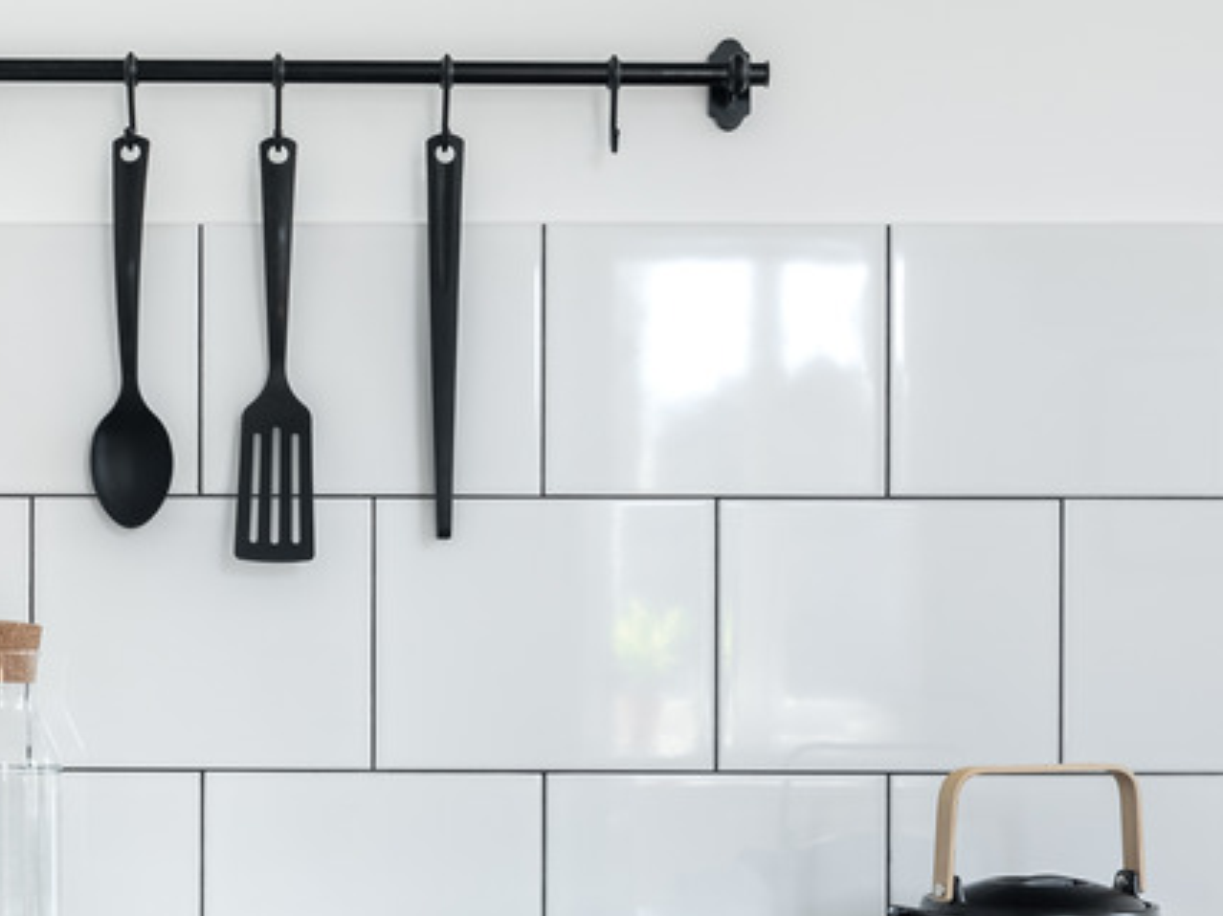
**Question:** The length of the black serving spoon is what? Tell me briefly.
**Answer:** The estimate for the length of the black serving spoon is 0.3 m.

